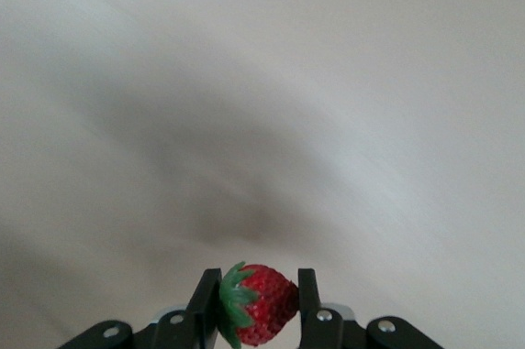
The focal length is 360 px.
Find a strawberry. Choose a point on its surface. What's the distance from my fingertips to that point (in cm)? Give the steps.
Where the fingertips would meet: pixel (259, 289), depth ≈ 16.4 cm
Strawberry: pixel (259, 300), depth ≈ 13.2 cm
Ahead = object depth - fingertip depth = 13.2 - 16.4 = -3.2 cm
Right of the fingertips ≈ 0.2 cm
Down from the fingertips ≈ -0.8 cm
Straight-line distance = sqrt(ahead^2 + right^2 + down^2) = sqrt((-3.2)^2 + 0.2^2 + (-0.8)^2) = 3.3 cm
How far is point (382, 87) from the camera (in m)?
0.217
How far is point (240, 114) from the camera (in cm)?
21.7
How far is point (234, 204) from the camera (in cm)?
22.0
